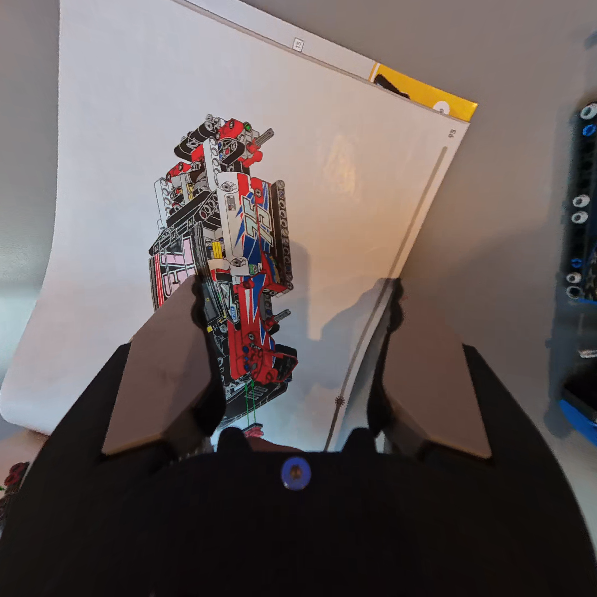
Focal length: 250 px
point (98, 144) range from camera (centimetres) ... 12.8
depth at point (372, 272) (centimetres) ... 14.5
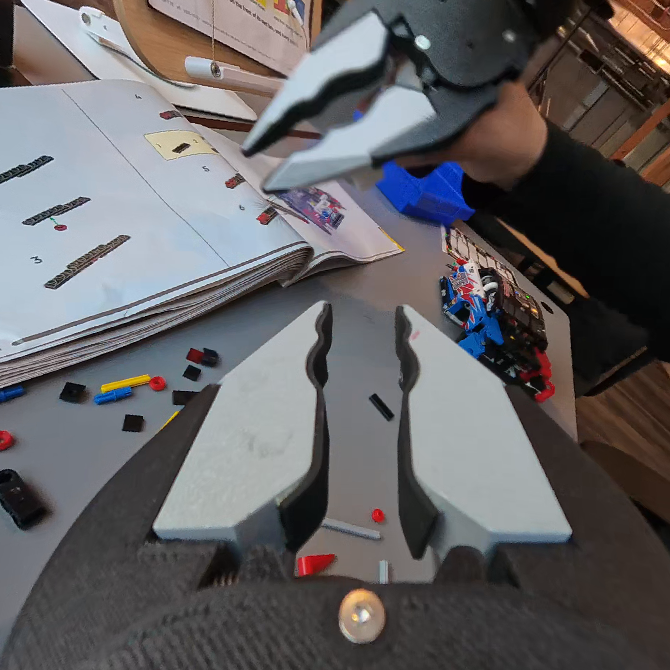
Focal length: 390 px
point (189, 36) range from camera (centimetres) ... 37.5
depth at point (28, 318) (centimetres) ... 19.4
